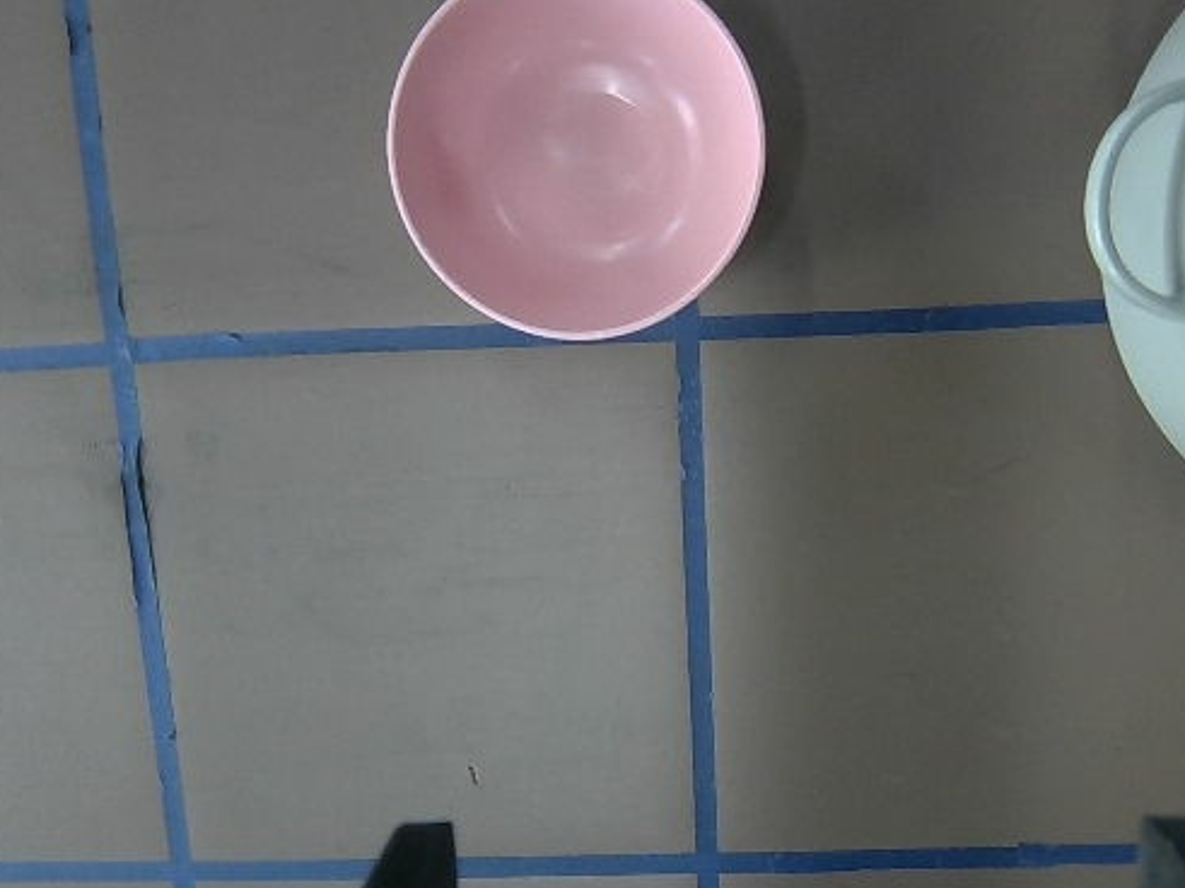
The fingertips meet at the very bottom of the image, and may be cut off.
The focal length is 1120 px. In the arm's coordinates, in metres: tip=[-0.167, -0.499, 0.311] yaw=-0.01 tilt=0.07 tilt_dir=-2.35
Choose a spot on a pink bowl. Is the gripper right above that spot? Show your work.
Pink bowl: pixel (578, 117)
Going straight down, the gripper lands at: (767, 470)
Gap right in the picture: about -0.074 m
Gap up in the picture: about 0.142 m
Picture right, in the arm's axes = (cos(yaw), sin(yaw)) = (cos(-0.01), sin(-0.01)) = (1.000, -0.010)
Picture up, in the arm's axes = (-sin(yaw), cos(yaw)) = (0.010, 1.000)
Move = gap right * picture right + gap up * picture up = -0.074 * (1.000, -0.010) + 0.142 * (0.010, 1.000) = (-0.073, 0.143) m
New position = tip + move = (-0.167, -0.499) + (-0.073, 0.143) = (-0.240, -0.356) m
Length of the move = sqrt((-0.073)^2 + 0.143^2) = 0.161 m
Lined up (within 0.02 m)? 0.161 >= 0.02, so no
